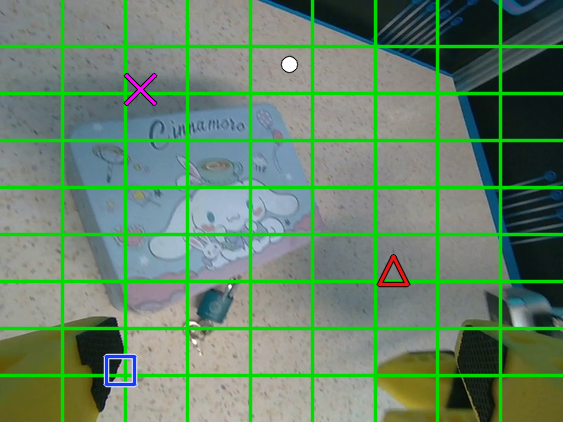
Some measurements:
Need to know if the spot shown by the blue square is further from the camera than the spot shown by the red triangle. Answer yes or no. no
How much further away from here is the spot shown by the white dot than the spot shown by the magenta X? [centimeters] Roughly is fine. Approximately 12cm.
